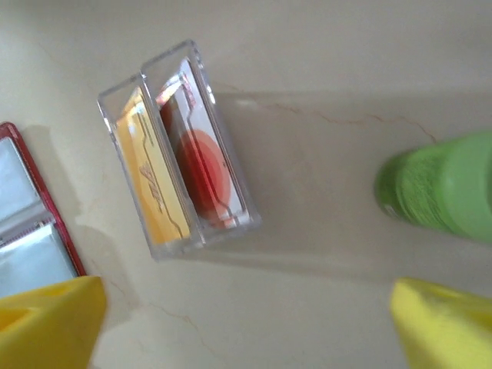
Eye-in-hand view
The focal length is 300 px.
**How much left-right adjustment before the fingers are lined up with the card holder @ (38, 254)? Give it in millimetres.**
left: 149 millimetres

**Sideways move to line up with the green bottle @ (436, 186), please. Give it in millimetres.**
right: 81 millimetres

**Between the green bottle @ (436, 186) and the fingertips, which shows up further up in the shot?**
the green bottle @ (436, 186)

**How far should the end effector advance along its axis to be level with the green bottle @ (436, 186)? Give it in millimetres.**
around 47 millimetres

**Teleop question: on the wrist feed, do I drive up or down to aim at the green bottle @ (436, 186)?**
up

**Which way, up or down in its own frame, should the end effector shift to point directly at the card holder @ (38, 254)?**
down

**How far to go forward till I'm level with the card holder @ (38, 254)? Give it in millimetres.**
around 97 millimetres

